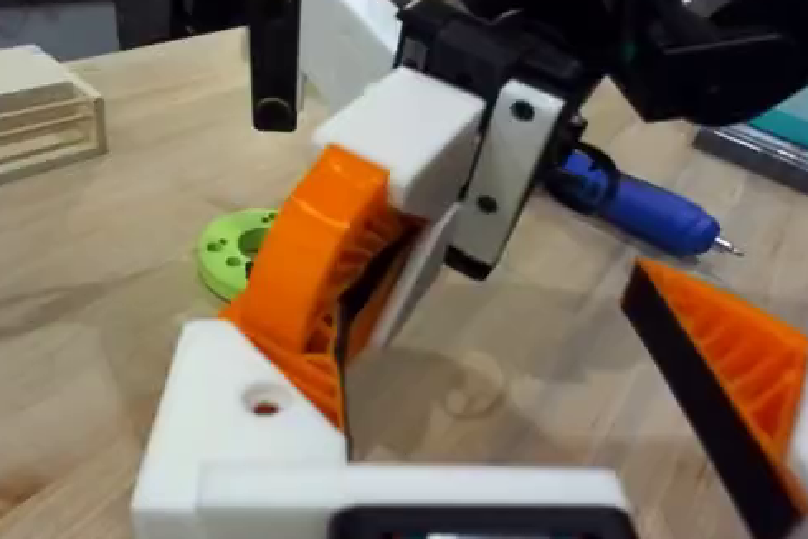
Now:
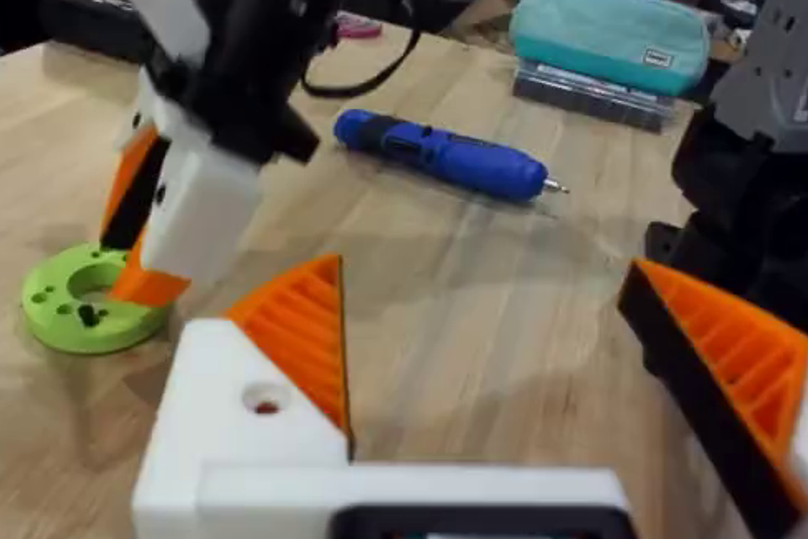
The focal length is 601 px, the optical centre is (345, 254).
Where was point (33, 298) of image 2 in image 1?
[208, 246]
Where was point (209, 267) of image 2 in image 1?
hidden
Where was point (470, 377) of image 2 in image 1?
[599, 417]
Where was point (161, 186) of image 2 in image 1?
hidden
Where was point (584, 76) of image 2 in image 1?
[778, 139]
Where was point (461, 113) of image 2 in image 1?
[633, 155]
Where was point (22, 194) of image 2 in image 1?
[209, 155]
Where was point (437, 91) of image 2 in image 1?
[609, 129]
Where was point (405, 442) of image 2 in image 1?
[523, 461]
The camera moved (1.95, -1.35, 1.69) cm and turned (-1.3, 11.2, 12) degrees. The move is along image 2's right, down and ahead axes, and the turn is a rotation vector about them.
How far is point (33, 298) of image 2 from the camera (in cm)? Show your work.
Match in image 1: (208, 246)
Lens distortion: small
Corrected for the turn = (208, 246) rotated by (1.3, -11.2, -12) degrees = (78, 275)
Shift in x = 78 - 33 = 45 px
Pixels from centre = 78 - 345 = -267 px
Depth = (focal length * move right - pixels from centre * move ahead) / shift = (601 * 1.95 - (-267) * 1.69) / 45 = (1171.95 - (-451.23)) / 45 = 1623.18 / 45 = 36.1 cm
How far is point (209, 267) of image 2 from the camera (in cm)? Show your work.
Match in image 1: hidden, so can't triangulate
Depth ~ 27.6 cm
